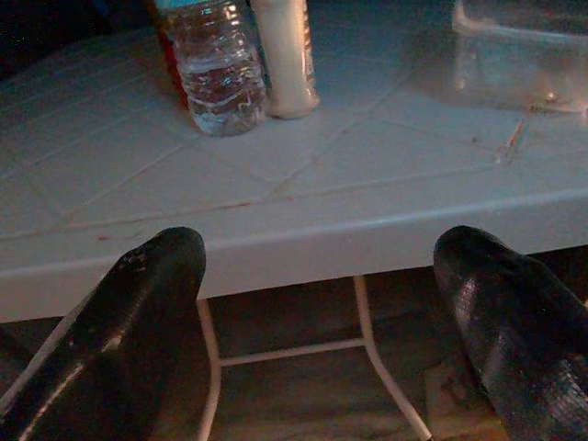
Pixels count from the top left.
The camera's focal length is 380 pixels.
Input: Taking depth into account, what's the distance between the surface at (x=530, y=50) and the surface at (x=3, y=304)?
a: 0.341 m b: 0.240 m
Output: a
Input: Give the depth of the surface at (x=3, y=304) relative to the camera.
a: 0.200 m b: 0.142 m
Output: a
Input: Of the surface at (x=310, y=170) and the surface at (x=214, y=131), which sits deeper in the scene?
a: the surface at (x=310, y=170) b: the surface at (x=214, y=131)
Output: b
Input: Camera distance of the surface at (x=277, y=258)?
a: 0.297 m b: 0.185 m
Output: b
Input: Which is closer to the camera if you compare the surface at (x=41, y=161) and the surface at (x=530, y=50)?
a: the surface at (x=530, y=50) b: the surface at (x=41, y=161)
Output: a
